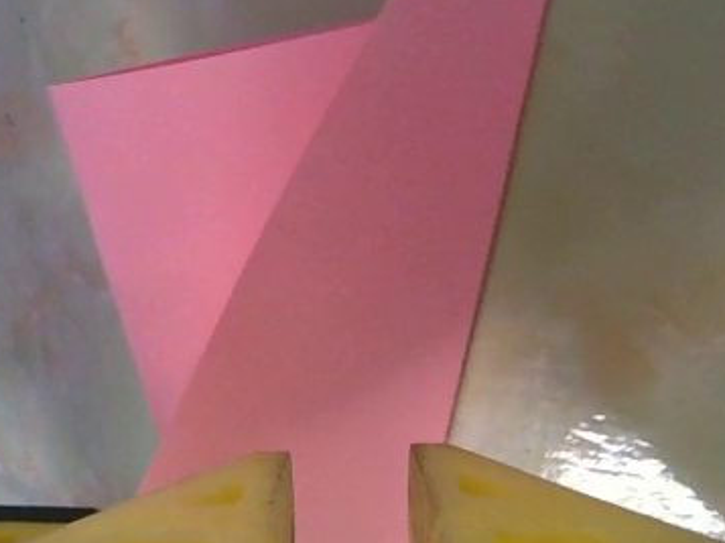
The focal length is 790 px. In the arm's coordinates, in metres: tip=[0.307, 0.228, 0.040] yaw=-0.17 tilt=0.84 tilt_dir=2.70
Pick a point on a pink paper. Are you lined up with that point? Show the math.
Pink paper: at (332, 360)
Going straight down, the gripper lands at: (484, 403)
Gap right in the image ≈ -0.024 m
Gap up in the image ≈ 0.000 m
Image right, in the arm's axes = (cos(yaw), sin(yaw)) = (cos(-0.17), sin(-0.17)) = (0.986, -0.169)
Image up, in the arm's axes = (-sin(yaw), cos(yaw)) = (0.169, 0.986)
Move = gap right × image right + gap up × image up = -0.024 × (0.986, -0.169) + 0.000 × (0.169, 0.986) = (-0.024, 0.004) m
Target = tip + move = (0.307, 0.228) + (-0.024, 0.004) = (0.283, 0.232) m
Length of the move = √((-0.024)² + 0.004²) = 0.024 m
Lined up (within 0.02 m)? 0.024 ≥ 0.02, so no
